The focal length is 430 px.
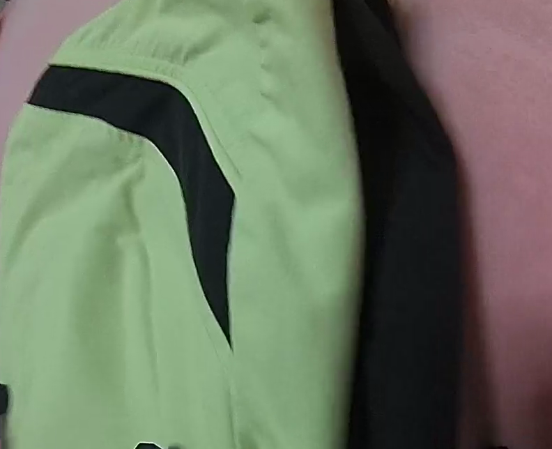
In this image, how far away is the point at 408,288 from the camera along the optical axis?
0.292 ft

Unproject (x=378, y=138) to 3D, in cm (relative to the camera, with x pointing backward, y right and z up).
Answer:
(-10.1, 2.4, 2.2)

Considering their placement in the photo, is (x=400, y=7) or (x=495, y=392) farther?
(x=400, y=7)

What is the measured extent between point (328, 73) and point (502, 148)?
0.046m

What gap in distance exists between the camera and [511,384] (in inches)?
3.29

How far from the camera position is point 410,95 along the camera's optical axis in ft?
0.334

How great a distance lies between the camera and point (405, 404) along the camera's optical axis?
8.2 cm

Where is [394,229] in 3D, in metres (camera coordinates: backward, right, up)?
(-0.093, 0.026, -0.001)

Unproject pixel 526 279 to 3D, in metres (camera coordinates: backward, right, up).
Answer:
(-0.086, 0.057, -0.010)

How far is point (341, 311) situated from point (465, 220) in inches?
1.58

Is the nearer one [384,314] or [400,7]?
[384,314]

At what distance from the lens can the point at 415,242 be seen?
92mm

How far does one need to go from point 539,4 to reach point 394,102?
0.187ft

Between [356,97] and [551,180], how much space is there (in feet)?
0.170

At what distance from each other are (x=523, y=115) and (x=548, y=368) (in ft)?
0.204

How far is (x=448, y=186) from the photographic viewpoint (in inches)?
3.72

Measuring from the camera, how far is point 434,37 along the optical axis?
0.114m

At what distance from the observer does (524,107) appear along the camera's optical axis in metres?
0.094

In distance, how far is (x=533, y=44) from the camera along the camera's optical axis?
0.310 feet

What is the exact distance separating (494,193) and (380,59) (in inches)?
1.75
